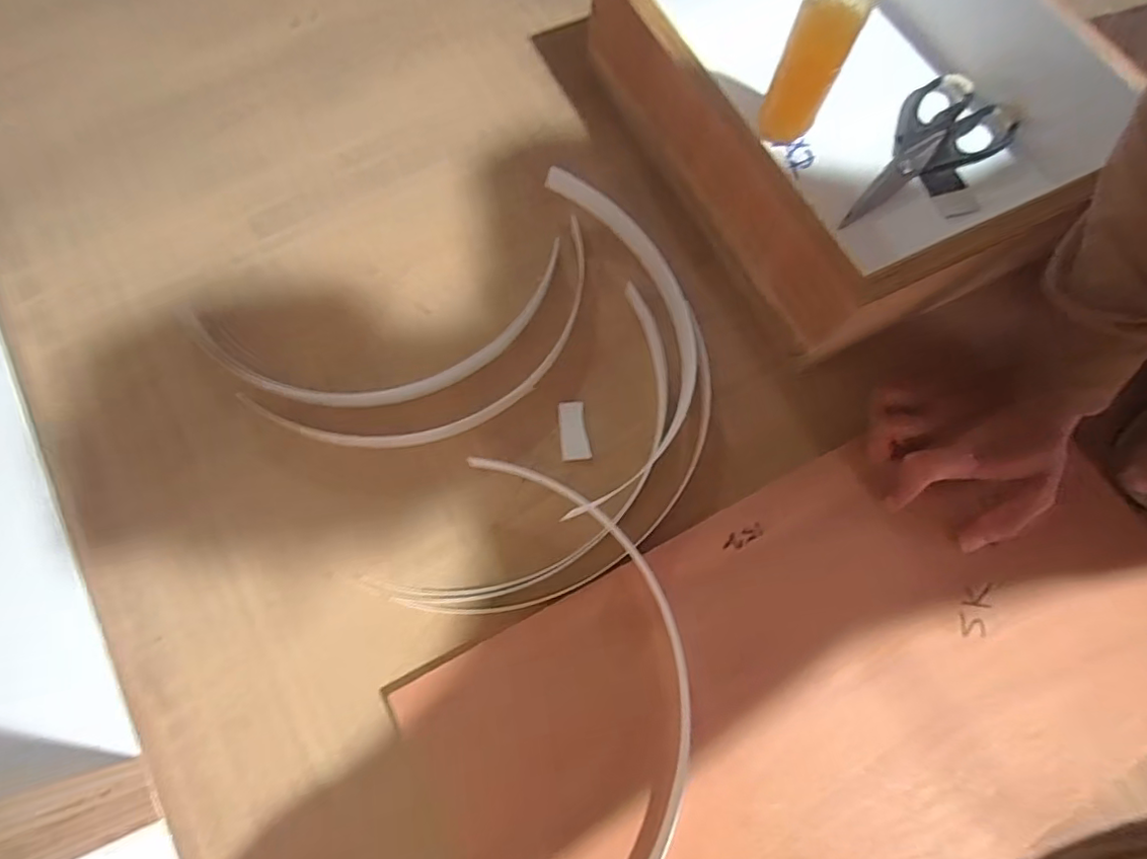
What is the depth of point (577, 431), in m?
0.469
